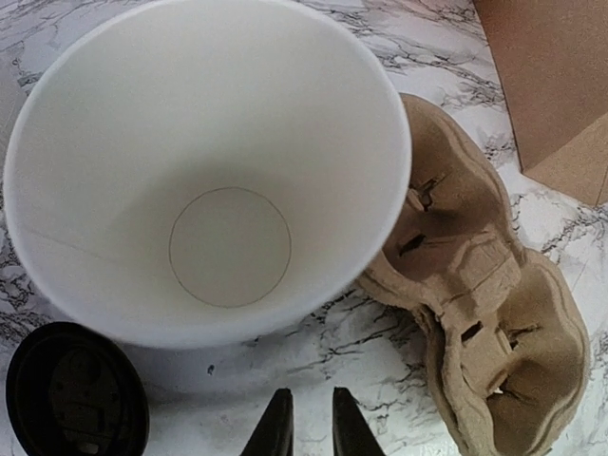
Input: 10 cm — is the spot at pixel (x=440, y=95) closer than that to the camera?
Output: Nope.
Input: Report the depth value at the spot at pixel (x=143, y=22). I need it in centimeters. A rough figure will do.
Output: Approximately 6 cm.
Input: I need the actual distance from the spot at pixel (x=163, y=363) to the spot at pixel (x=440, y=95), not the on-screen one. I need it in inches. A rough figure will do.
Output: Approximately 11 in.
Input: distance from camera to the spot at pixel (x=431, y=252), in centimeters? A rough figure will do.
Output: Approximately 16 cm.
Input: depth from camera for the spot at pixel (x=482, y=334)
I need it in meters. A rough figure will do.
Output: Approximately 0.17 m.
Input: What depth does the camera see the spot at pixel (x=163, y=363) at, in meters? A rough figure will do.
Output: Approximately 0.15 m.
